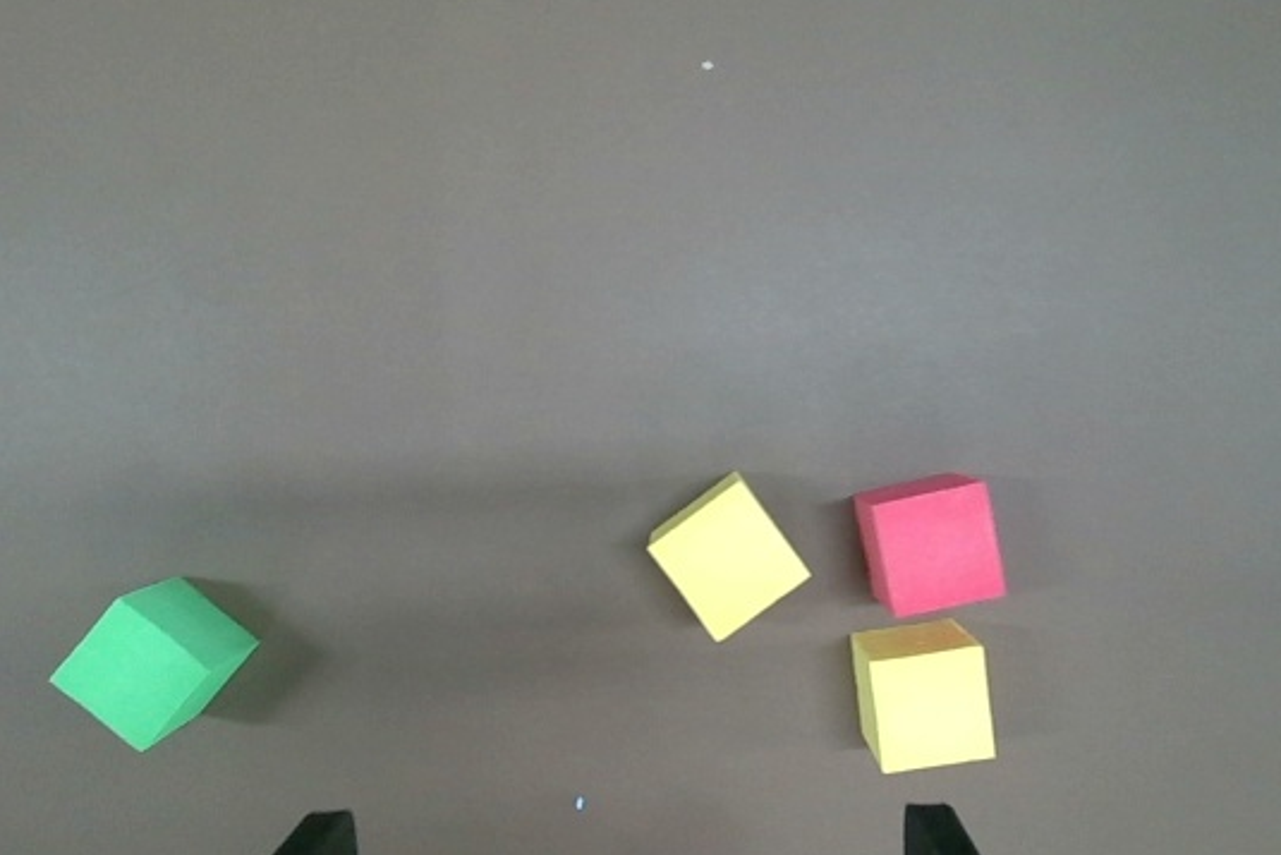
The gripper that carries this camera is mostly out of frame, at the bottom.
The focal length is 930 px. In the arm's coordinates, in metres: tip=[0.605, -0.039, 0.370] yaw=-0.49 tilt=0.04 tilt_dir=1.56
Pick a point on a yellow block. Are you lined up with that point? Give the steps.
Yellow block: pixel (721, 552)
Where the gripper would land: (676, 551)
Error right in the picture ≈ 0.023 m
Error up in the picture ≈ -0.001 m
Picture right, in the arm's axes = (cos(yaw), sin(yaw)) = (cos(-0.49), sin(-0.49)) = (0.882, -0.471)
Picture up, in the arm's axes = (-sin(yaw), cos(yaw)) = (0.471, 0.882)
Move = error right * picture right + error up * picture up = 0.023 * (0.882, -0.471) + (-0.001) * (0.471, 0.882) = (0.020, -0.012) m
Target = tip + move = (0.605, -0.039) + (0.020, -0.012) = (0.625, -0.051) m
Distance to move = sqrt(0.020^2 + (-0.012)^2) = 0.023 m
Lined up (within 0.02 m)? 0.023 >= 0.02, so no
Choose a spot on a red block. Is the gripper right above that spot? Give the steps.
Red block: pixel (930, 530)
Where the gripper would land: (676, 551)
Error right in the picture ≈ 0.129 m
Error up in the picture ≈ 0.009 m
Picture right, in the arm's axes = (cos(yaw), sin(yaw)) = (cos(-0.49), sin(-0.49)) = (0.882, -0.471)
Picture up, in the arm's axes = (-sin(yaw), cos(yaw)) = (0.471, 0.882)
Move = error right * picture right + error up * picture up = 0.129 * (0.882, -0.471) + 0.009 * (0.471, 0.882) = (0.118, -0.053) m
Target = tip + move = (0.605, -0.039) + (0.118, -0.053) = (0.723, -0.092) m
Distance to move = sqrt(0.118^2 + (-0.053)^2) = 0.129 m
Lined up (within 0.02 m)? 0.129 >= 0.02, so no
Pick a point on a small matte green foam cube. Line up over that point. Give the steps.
Small matte green foam cube: pixel (164, 650)
Where the gripper would land: (676, 551)
Error right in the picture ≈ -0.269 m
Error up in the picture ≈ -0.050 m
Picture right, in the arm's axes = (cos(yaw), sin(yaw)) = (cos(-0.49), sin(-0.49)) = (0.882, -0.471)
Picture up, in the arm's axes = (-sin(yaw), cos(yaw)) = (0.471, 0.882)
Move = error right * picture right + error up * picture up = -0.269 * (0.882, -0.471) + (-0.050) * (0.471, 0.882) = (-0.261, 0.083) m
Target = tip + move = (0.605, -0.039) + (-0.261, 0.083) = (0.344, 0.044) m
Distance to move = sqrt((-0.261)^2 + 0.083^2) = 0.274 m
Lined up before the move (within 0.02 m)? 0.274 >= 0.02, so no
